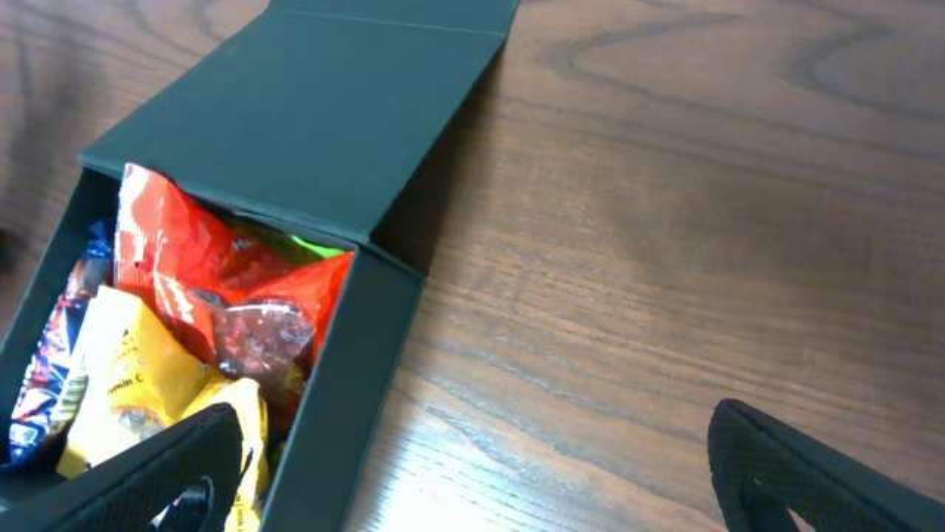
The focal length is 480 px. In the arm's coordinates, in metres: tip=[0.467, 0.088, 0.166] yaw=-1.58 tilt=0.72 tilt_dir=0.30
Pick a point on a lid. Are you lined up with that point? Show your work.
Lid: at (290, 132)
Going straight down, the gripper lands at: (551, 407)
Error right in the picture ≈ -0.135 m
Error up in the picture ≈ 0.148 m
Picture right, in the arm's axes = (cos(yaw), sin(yaw)) = (cos(-1.58), sin(-1.58)) = (-0.009, -1.000)
Picture up, in the arm's axes = (-sin(yaw), cos(yaw)) = (1.000, -0.009)
Move = error right × picture right + error up × picture up = -0.135 × (-0.009, -1.000) + 0.148 × (1.000, -0.009) = (0.149, 0.134) m
New position = tip + move = (0.467, 0.088) + (0.149, 0.134) = (0.616, 0.222) m
Length of the move = √(0.149² + 0.134²) = 0.200 m
Lined up (within 0.02 m)? 0.200 ≥ 0.02, so no
